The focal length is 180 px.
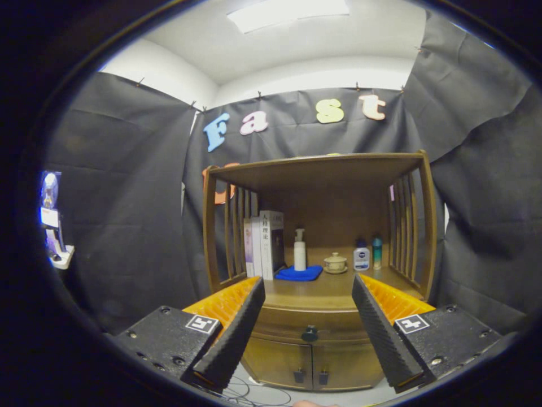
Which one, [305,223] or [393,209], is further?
[305,223]

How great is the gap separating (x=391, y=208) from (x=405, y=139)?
80.0cm

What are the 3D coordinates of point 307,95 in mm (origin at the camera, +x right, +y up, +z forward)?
(249, 1052, 1255)

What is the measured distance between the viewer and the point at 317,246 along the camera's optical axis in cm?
77.3

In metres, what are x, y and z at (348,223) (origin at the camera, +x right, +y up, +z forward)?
(0.334, -0.099, 0.742)

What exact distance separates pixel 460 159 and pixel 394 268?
73.9 centimetres

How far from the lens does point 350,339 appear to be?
0.286m

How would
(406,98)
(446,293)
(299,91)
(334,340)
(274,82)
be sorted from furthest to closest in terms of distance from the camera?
(274,82) → (299,91) → (406,98) → (446,293) → (334,340)

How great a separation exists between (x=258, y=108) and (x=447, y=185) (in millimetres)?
1563

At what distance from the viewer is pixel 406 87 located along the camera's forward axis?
82.2cm

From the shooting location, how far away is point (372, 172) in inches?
17.77

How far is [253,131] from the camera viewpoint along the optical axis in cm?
134.4

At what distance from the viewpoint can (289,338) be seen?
33.6 centimetres

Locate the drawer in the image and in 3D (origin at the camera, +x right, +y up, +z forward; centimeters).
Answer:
[307,326], at (6.5, -33.0, 32.4)

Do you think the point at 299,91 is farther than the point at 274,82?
No

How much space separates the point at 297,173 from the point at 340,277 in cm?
44.4

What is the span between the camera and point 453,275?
0.520 m

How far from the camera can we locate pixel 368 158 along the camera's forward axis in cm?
34.9
